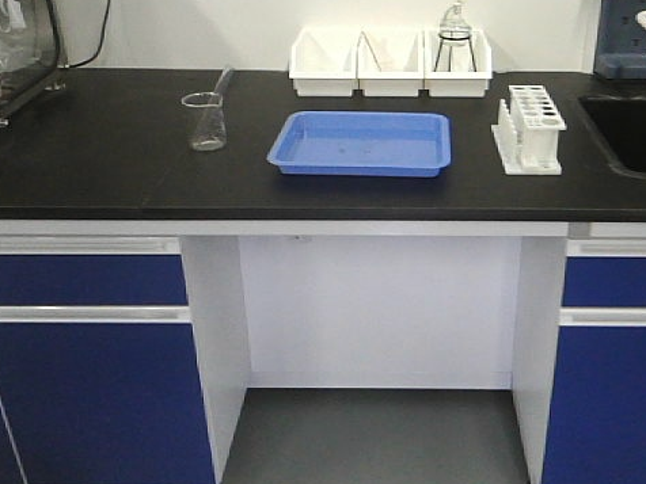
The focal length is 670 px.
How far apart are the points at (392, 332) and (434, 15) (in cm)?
80.6
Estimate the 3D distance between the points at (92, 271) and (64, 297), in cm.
7.8
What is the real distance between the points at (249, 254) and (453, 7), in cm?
77.7
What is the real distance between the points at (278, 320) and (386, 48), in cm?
74.5
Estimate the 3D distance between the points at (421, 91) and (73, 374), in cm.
94.1
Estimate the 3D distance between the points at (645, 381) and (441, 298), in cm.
51.4
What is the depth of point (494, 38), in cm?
172.5
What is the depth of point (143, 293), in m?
1.218
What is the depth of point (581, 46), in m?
1.723
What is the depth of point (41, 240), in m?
1.171
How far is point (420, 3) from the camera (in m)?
1.686
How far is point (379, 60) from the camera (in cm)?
173.0
